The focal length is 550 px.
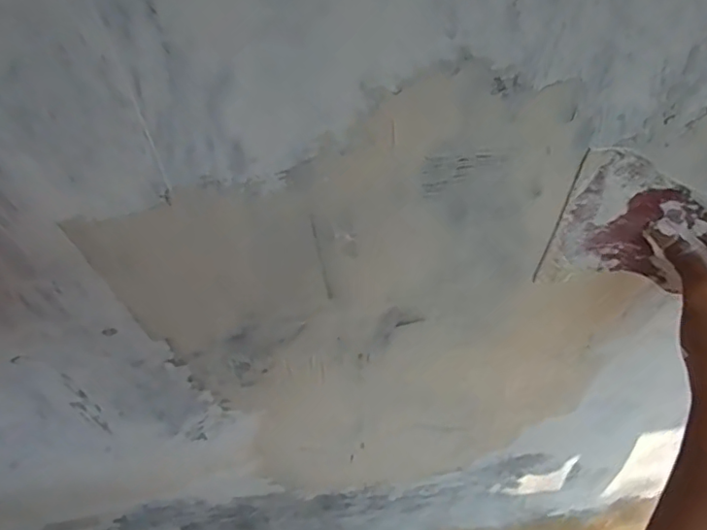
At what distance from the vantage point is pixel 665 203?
335 mm

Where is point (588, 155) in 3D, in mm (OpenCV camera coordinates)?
(137, -64, 314)

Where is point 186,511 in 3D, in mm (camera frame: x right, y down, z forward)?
(-193, 286, 654)

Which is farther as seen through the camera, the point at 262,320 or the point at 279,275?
the point at 262,320

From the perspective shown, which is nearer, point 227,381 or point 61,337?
point 61,337

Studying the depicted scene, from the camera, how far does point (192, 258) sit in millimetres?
328

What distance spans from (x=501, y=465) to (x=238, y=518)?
34.3 cm

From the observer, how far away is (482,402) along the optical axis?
1.813 ft

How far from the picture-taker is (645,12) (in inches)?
9.87

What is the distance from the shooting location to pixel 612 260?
0.38 m

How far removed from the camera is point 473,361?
48.6cm

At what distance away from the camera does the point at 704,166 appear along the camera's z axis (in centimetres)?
33.7

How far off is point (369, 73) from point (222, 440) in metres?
0.39

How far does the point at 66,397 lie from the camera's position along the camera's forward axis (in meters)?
0.42

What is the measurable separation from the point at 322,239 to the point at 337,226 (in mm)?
13

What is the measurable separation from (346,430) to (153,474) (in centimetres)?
19.4

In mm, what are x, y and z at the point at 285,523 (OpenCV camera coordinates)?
(-91, 347, 746)

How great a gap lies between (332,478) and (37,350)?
0.38 metres

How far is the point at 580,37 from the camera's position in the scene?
0.840 ft

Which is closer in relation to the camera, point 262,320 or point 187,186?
point 187,186

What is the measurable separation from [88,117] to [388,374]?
31.2 cm

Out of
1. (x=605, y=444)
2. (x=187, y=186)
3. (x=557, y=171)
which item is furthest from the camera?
(x=605, y=444)

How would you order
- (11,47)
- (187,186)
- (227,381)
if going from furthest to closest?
(227,381), (187,186), (11,47)
